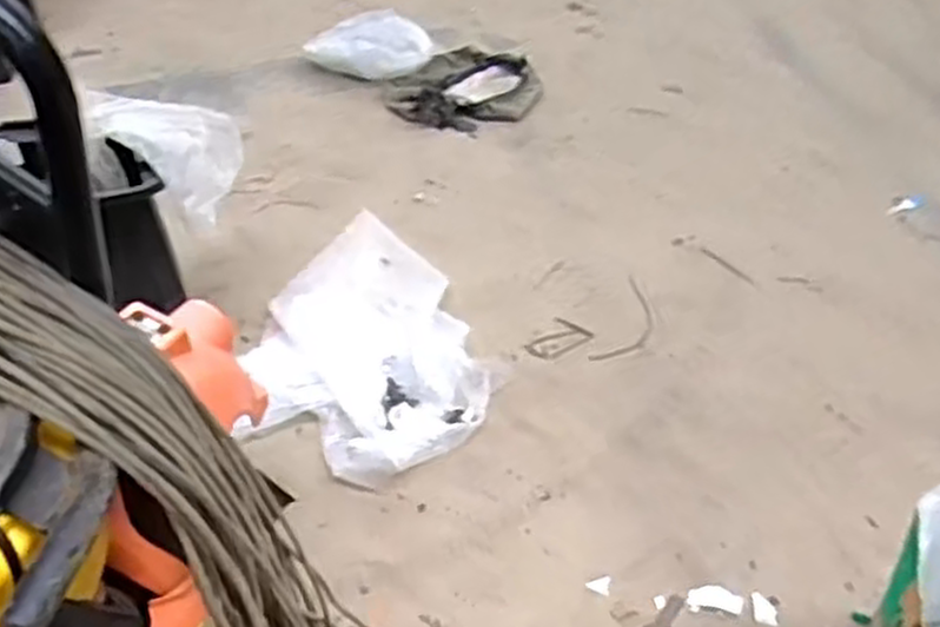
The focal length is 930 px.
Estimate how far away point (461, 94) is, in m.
1.89
